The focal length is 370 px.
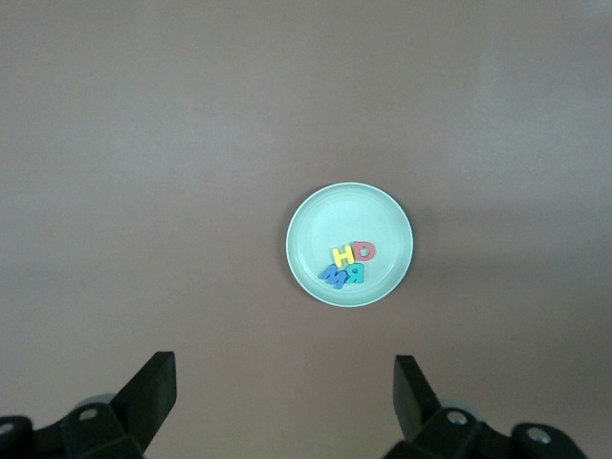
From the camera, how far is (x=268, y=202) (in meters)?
0.601

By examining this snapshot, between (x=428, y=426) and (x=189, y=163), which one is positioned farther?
(x=189, y=163)

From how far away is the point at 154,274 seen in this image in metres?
0.621

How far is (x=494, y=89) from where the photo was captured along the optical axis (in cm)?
57.1

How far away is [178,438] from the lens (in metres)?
0.668

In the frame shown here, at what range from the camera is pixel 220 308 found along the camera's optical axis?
2.065 ft

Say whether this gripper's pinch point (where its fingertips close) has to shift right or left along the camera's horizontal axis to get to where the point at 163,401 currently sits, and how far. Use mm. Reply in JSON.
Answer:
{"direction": "left", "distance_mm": 44}

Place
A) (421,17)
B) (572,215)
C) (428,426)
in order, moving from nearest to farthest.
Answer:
(428,426) → (421,17) → (572,215)

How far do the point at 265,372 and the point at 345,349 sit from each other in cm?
14.6

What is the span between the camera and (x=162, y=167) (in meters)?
0.594

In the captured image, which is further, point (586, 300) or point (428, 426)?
point (586, 300)

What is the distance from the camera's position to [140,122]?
22.95 inches

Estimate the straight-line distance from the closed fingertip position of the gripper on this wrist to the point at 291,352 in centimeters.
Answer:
49.8

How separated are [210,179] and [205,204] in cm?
4.1

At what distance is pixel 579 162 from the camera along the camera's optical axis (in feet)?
1.926

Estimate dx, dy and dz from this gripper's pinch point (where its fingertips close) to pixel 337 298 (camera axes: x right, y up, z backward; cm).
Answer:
(5.6, -4.4, -44.1)

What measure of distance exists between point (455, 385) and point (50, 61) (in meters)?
0.852

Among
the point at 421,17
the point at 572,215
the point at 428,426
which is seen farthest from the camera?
the point at 572,215

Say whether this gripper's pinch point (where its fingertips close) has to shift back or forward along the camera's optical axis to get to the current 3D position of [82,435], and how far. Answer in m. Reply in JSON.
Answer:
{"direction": "back", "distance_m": 0.069}

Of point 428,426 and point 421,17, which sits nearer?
point 428,426

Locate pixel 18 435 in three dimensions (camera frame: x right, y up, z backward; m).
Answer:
(-0.075, -0.052, -0.095)

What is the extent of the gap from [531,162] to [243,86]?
1.546 ft

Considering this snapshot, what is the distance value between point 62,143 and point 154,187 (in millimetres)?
161

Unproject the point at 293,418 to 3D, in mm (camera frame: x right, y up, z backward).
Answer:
(-29, -331, -660)

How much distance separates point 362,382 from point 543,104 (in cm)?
54.2

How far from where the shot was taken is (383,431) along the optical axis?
661mm

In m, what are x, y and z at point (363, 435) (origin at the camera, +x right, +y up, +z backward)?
(0.099, -0.364, -0.663)
